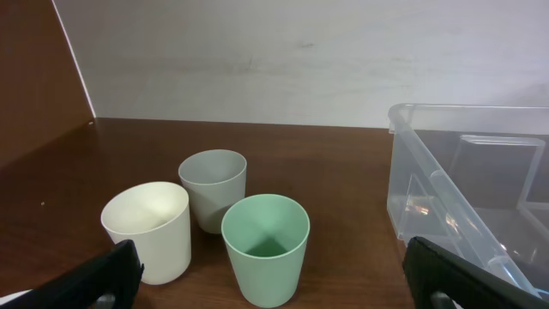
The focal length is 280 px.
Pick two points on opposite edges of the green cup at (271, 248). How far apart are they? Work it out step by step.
Physical span ≈ 6.9 cm
Edges: (230, 261), (306, 238)
Span in the image = sqrt((306 - 230)^2 + (261 - 238)^2) = 79 px
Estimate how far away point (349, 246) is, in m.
0.320
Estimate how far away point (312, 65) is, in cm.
57.3
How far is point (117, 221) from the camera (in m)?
0.267
